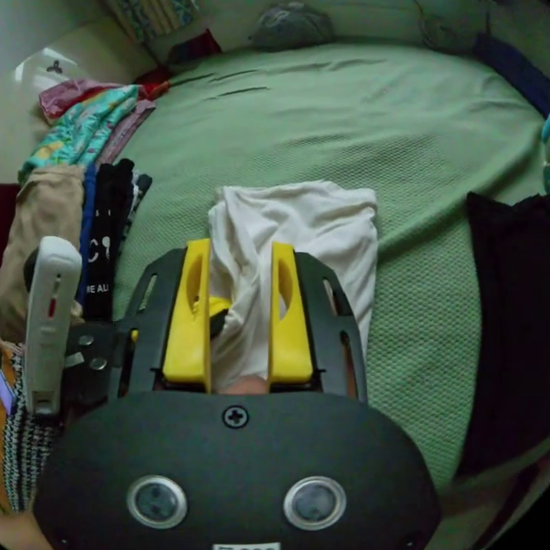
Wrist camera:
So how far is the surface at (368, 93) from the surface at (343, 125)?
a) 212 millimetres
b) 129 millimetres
a)
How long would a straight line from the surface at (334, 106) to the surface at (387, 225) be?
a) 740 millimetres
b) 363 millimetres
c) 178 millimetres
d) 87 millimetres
b)
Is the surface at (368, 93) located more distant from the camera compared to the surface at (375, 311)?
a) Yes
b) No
a)
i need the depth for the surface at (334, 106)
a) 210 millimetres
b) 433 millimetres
b)
